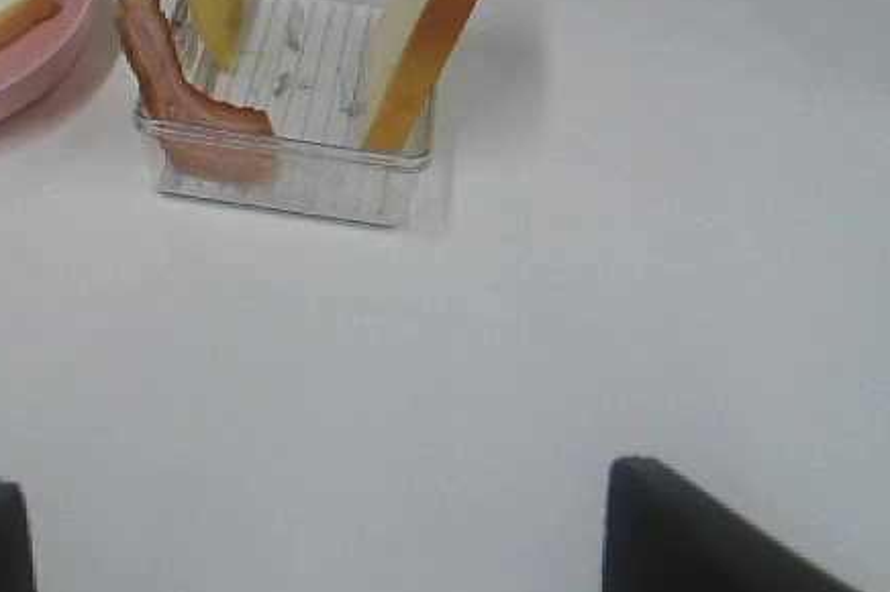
Does the ray from the fingers go within 2 cm of the bacon strip at pixel x=170, y=96?

nope

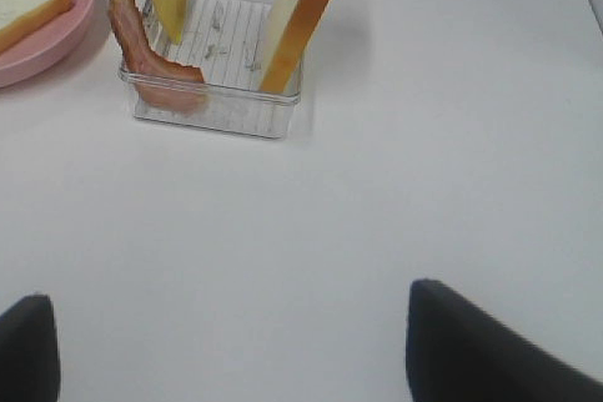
Does the ray from the fingers go within 4.1 cm of the bacon strip at pixel x=141, y=59?

nope

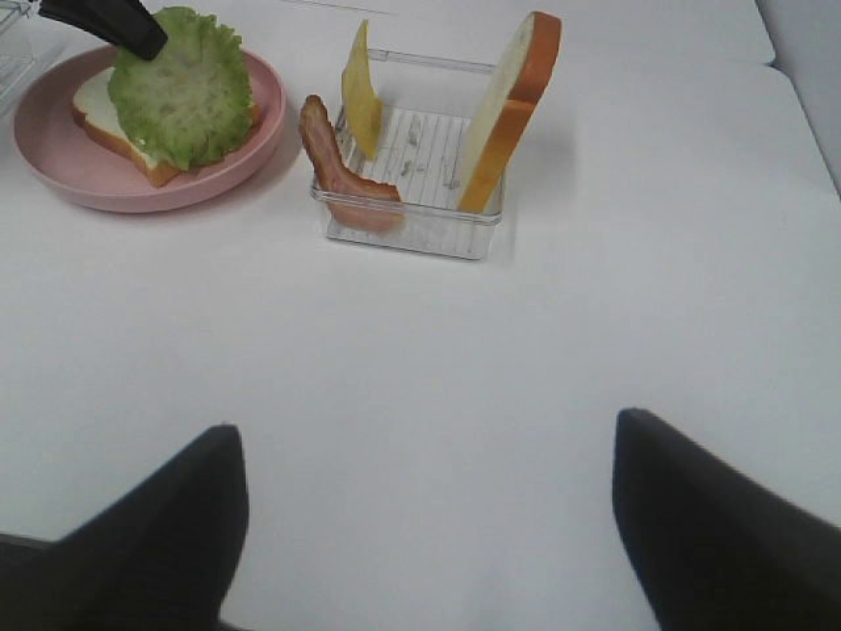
Does the ray from the fingers go within 2 cm of the bacon strip at pixel x=334, y=176?

nope

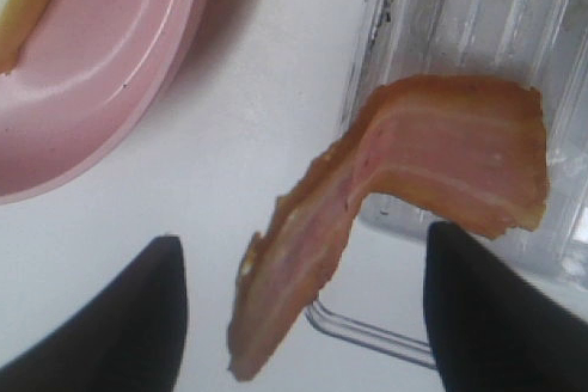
Does the ray from the fingers go within 2.1 cm of the bacon strip at pixel x=454, y=145?

nope

